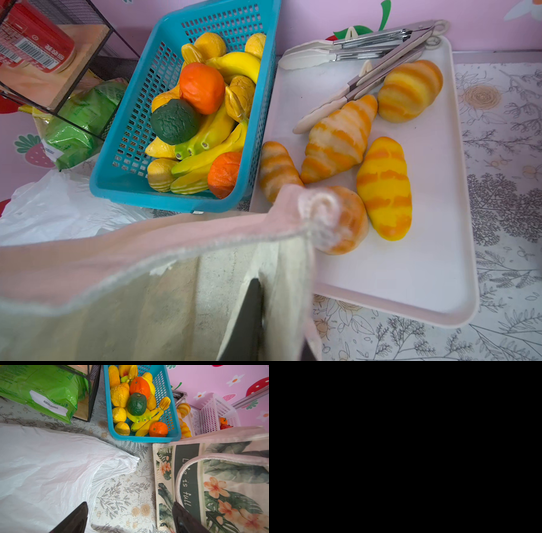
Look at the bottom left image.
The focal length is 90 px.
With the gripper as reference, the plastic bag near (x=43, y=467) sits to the left.
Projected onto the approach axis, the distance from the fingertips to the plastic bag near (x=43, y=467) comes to 0.14 meters.
